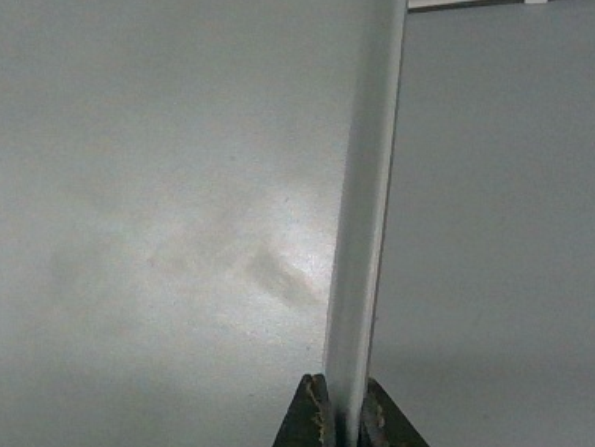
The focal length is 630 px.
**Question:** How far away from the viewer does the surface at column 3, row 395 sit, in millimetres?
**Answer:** Roughly 117 mm

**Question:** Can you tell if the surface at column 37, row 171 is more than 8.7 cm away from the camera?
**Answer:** Yes

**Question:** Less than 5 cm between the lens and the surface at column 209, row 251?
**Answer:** No

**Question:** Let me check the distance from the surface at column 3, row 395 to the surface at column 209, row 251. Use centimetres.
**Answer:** Roughly 4.8 cm

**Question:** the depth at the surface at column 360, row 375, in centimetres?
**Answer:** Roughly 9.2 cm

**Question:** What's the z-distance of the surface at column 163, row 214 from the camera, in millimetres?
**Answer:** Roughly 123 mm

